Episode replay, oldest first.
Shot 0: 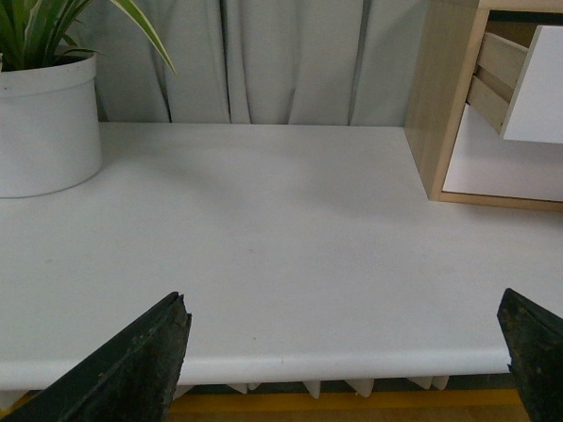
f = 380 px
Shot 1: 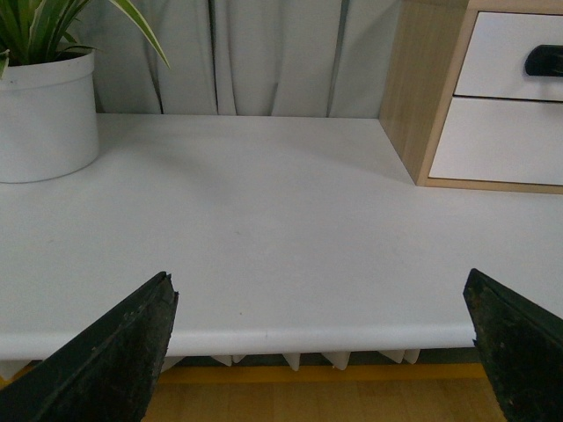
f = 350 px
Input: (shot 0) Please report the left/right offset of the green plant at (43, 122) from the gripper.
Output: 27.7 cm to the left.
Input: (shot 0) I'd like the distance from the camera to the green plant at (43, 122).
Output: ~38.5 cm.
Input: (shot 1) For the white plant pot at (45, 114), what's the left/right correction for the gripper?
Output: 27.4 cm to the left.
